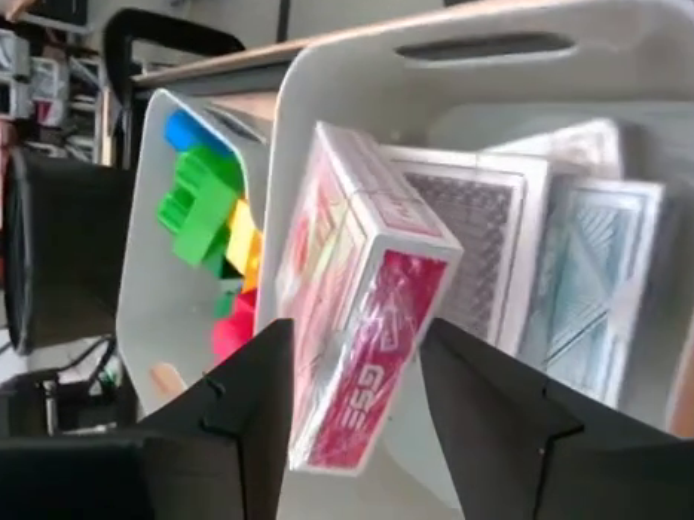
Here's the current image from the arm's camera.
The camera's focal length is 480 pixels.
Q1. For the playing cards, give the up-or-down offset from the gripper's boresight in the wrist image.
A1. up 0.1 centimetres

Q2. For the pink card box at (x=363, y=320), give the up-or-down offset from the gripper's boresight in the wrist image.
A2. up 0.5 centimetres

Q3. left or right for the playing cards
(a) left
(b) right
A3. b

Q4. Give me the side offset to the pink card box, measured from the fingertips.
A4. right 0.1 centimetres

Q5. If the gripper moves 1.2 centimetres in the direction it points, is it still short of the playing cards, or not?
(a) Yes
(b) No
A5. a

